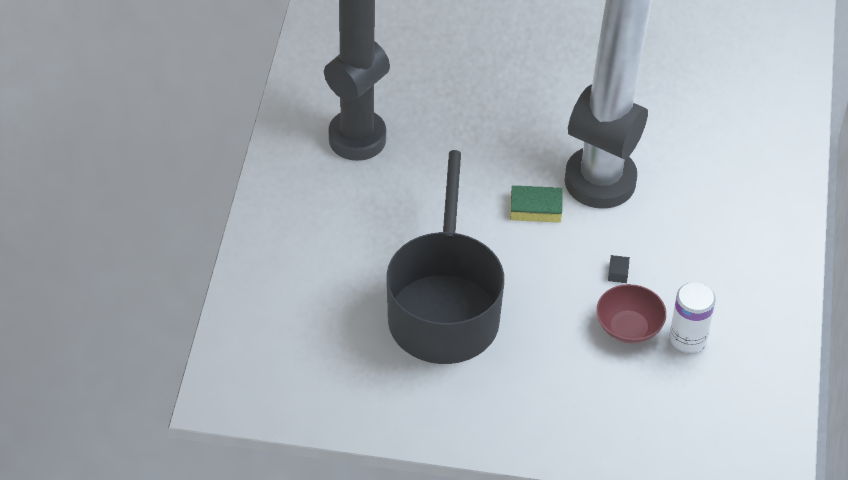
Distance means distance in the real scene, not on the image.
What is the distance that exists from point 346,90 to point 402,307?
0.454m

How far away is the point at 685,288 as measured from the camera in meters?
3.522

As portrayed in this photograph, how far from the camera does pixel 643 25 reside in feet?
11.516

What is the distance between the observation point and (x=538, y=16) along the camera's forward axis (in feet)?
13.471

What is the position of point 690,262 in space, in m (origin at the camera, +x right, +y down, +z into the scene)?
(0.473, 0.040, 3.716)

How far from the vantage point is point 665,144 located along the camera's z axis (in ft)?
12.780

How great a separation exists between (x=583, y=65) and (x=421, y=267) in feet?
2.023

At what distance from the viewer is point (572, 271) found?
12.130 feet

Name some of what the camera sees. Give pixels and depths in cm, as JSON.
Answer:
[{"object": "sponge", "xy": [536, 204], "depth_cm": 375.5}, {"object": "pot", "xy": [445, 289], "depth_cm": 366.1}]

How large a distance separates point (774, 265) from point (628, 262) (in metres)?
0.264

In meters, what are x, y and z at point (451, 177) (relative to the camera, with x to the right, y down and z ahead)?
(0.048, -0.109, 3.653)

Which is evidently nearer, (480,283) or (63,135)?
(480,283)

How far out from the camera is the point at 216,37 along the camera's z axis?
17.186ft

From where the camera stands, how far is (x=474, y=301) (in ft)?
11.959

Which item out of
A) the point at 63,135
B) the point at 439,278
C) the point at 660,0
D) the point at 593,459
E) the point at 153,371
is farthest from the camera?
the point at 63,135

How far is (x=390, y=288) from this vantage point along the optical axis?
3595 mm

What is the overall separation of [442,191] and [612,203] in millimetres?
309

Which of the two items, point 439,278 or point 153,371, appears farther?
point 153,371
